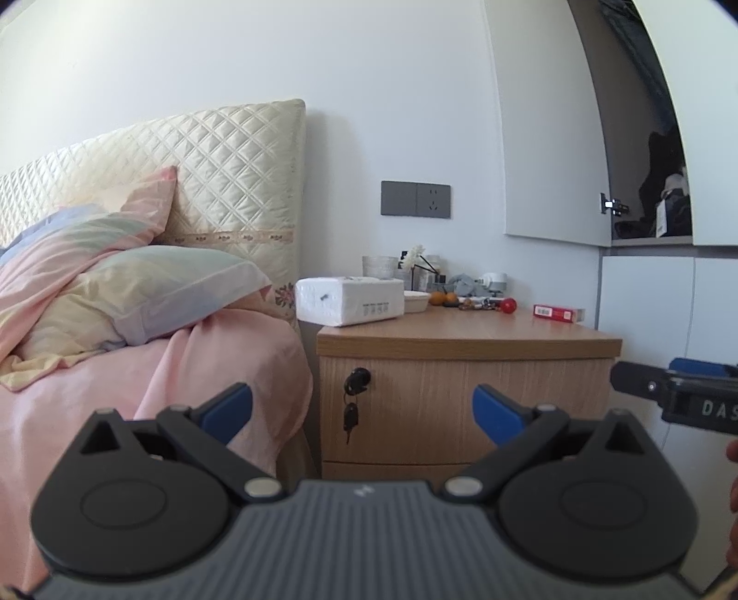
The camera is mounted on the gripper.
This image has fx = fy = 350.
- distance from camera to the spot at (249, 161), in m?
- Depth: 0.648 m.
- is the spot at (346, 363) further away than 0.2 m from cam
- yes
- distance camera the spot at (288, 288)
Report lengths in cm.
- Around 69.6 cm.
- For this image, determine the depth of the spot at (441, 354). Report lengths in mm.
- Around 367 mm.
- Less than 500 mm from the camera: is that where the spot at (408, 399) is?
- yes
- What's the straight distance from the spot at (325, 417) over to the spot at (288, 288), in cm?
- Roughly 36.9 cm.
